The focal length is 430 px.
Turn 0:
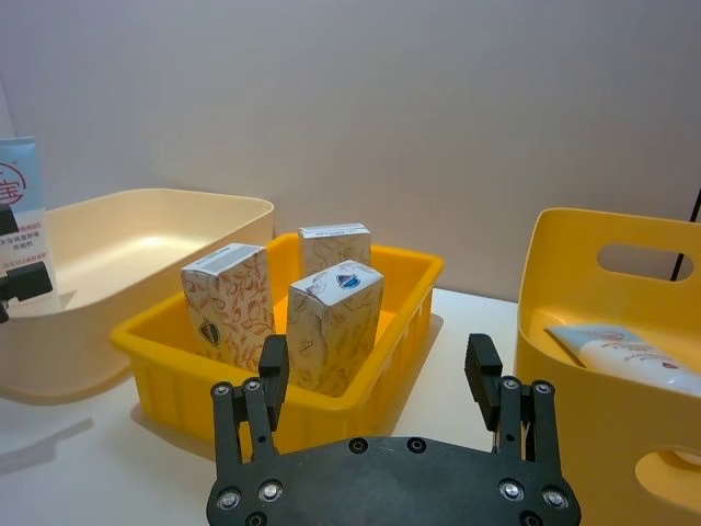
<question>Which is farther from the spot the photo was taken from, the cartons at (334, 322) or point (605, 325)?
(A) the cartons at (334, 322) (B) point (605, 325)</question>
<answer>B</answer>
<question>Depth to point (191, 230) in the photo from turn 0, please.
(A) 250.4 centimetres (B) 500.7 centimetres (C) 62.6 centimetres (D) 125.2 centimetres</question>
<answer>C</answer>
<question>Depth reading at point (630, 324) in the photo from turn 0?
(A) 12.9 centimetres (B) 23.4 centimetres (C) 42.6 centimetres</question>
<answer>C</answer>
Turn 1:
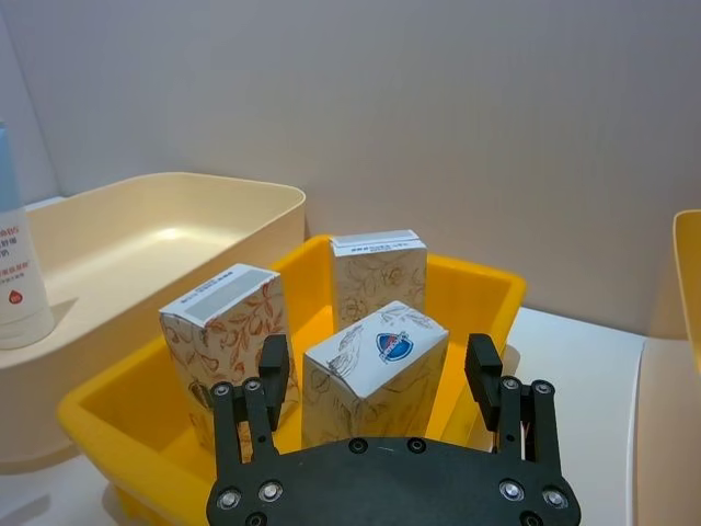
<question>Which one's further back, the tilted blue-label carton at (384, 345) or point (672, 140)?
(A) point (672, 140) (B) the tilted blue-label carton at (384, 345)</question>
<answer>A</answer>
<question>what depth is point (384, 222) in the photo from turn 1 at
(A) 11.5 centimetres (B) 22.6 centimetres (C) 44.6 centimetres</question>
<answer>C</answer>
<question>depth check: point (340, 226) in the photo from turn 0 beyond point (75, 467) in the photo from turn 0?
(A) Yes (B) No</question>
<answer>A</answer>
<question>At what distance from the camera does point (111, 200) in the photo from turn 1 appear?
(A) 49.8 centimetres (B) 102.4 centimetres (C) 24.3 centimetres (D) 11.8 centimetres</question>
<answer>A</answer>
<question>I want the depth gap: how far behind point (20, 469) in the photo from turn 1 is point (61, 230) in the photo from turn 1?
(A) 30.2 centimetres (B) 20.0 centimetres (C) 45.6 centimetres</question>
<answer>B</answer>
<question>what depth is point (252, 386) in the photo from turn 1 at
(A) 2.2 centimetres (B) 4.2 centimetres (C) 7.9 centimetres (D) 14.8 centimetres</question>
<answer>D</answer>
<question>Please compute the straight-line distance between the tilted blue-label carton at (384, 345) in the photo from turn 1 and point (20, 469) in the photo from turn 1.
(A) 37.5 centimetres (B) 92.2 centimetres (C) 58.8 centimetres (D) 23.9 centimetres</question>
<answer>D</answer>
